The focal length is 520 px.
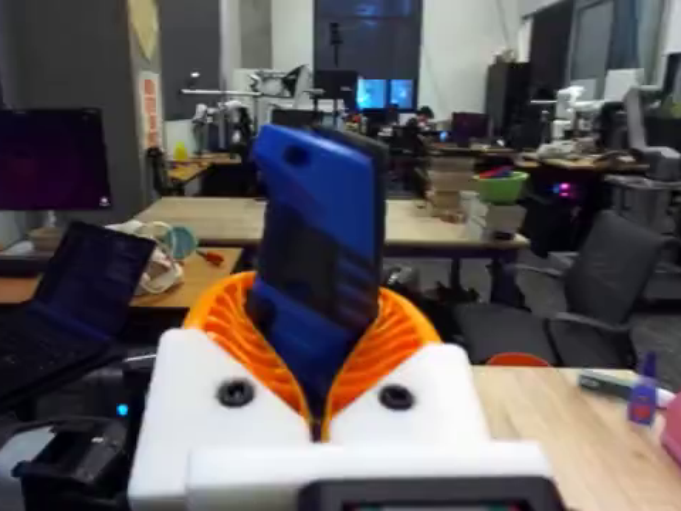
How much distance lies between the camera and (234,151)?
12.658ft

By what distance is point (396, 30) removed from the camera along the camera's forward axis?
19.406 ft

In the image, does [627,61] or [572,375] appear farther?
[627,61]

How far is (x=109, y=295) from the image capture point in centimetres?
92.1

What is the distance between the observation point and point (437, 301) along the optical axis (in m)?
2.458

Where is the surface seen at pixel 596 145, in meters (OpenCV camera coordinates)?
(2.055, -0.889, 4.321)

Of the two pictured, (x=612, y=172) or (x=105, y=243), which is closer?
(x=105, y=243)

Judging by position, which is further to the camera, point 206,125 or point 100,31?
point 206,125

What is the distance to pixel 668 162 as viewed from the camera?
336.1 centimetres

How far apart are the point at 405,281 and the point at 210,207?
100.7 centimetres

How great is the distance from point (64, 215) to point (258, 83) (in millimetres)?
3533

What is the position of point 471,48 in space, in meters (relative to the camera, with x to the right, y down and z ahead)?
(1.486, -2.357, 5.995)

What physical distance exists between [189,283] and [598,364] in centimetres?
114.4

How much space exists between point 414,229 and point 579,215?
103.92 inches

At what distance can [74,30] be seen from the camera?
8.697ft

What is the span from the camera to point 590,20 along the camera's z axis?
5488 mm

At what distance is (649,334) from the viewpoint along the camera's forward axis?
9.636ft
